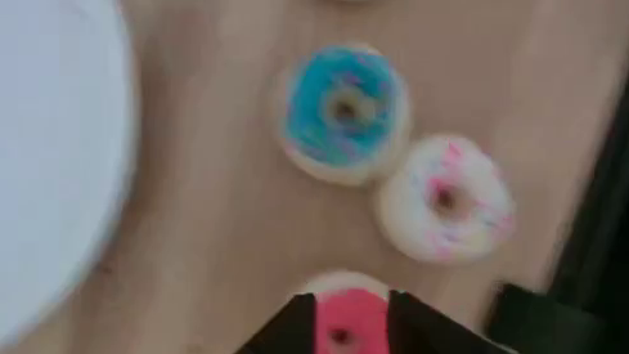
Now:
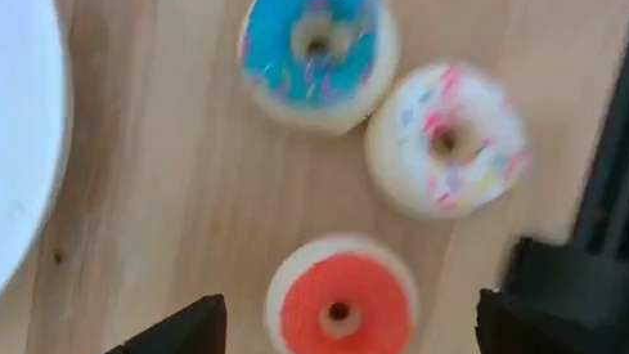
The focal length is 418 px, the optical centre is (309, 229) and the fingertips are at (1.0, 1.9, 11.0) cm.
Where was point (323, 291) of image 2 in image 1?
[330, 318]
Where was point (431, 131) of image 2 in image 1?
[433, 194]
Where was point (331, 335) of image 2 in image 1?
out of view
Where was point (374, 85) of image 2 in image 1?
[390, 150]
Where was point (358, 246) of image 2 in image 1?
[362, 282]
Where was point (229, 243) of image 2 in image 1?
[252, 268]
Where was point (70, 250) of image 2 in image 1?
[116, 263]
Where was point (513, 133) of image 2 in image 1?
[503, 201]
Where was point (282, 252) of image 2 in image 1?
[296, 280]
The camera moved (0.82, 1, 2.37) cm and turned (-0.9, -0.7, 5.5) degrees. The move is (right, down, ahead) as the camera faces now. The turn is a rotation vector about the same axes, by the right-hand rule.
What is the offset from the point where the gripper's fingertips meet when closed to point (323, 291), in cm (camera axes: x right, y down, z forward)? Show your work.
In image 1: (330, 318)
Lens distortion: small
Without the rotation = (330, 318) rotated by (0.9, 0.7, -5.5) degrees = (343, 309)
Parallax in x = 343 - 323 = 20 px
Pixels from centre = 343 - 309 = 34 px
Depth = (focal length · move right - pixels from centre · move ahead) / parallax = (418 · 0.82 - 34 · 2.37) / 20 = (342.76 - 80.58) / 20 = 262.18 / 20 = 13.1 cm
Right of the camera = (x - centre x) · depth / focal length = (323 - 309) · 13.1 / 418 = 0.4 cm
Down from the camera = (y - centre y) · depth / focal length = (291 - 229) · 13.1 / 418 = 1.9 cm
From the fingertips = (right, down, depth) - fingertips = (0.4, 1.9, 13.1) - (1.0, 1.9, 11.0) = (-0.6, 0.0, 2.1) cm
Is that point where the fingertips would close? no
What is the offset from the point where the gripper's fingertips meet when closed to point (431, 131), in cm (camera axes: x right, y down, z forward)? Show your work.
In image 1: (433, 194)
Lens distortion: small
Without the rotation = (433, 194) rotated by (0.9, 0.7, -5.5) degrees = (435, 175)
Parallax in y = 175 - 131 = 44 px
Pixels from centre = 175 - 229 = -54 px
Depth = (focal length · move down - pixels from centre · move ahead) / parallax = (418 · 1 - (-54) · 2.37) / 44 = (418 - (-127.98)) / 44 = 545.98 / 44 = 12.4 cm
Right of the camera = (x - centre x) · depth / focal length = (431 - 309) · 12.4 / 418 = 3.6 cm
Down from the camera = (y - centre y) · depth / focal length = (131 - 229) · 12.4 / 418 = -2.9 cm
From the fingertips = (right, down, depth) - fingertips = (3.6, -2.9, 12.4) - (1.0, 1.9, 11.0) = (2.6, -4.8, 1.4) cm
Is that point where the fingertips would close? no
